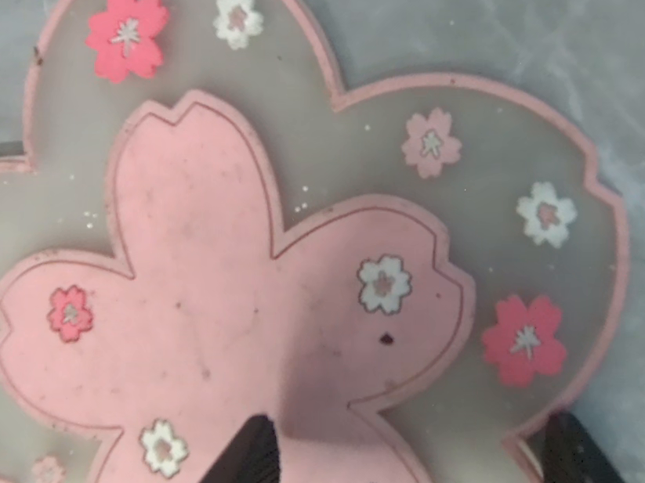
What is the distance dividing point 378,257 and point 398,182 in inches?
0.54

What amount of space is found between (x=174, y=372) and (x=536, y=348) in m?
0.071

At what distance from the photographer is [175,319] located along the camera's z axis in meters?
0.115

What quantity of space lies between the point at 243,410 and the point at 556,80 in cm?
8.4

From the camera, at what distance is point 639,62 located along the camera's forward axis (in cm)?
7.9

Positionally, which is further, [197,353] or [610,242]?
[197,353]

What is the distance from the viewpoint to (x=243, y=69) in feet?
0.327

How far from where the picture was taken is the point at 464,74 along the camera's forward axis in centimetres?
8.6

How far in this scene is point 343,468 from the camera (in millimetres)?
111

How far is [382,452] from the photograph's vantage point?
0.107 meters

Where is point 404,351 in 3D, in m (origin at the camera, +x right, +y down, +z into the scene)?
(0.016, 0.018, 0.101)

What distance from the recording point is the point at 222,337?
4.42 inches

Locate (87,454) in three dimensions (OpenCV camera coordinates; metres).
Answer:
(-0.047, 0.040, 0.129)

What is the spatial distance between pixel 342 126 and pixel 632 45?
0.052 m

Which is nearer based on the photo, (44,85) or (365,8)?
(365,8)

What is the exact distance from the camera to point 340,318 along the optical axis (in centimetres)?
10.4

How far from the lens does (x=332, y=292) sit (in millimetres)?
103

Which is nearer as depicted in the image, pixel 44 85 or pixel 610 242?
pixel 610 242

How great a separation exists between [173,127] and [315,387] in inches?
2.14

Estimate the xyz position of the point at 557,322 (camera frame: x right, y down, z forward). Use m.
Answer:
(0.042, 0.013, 0.092)
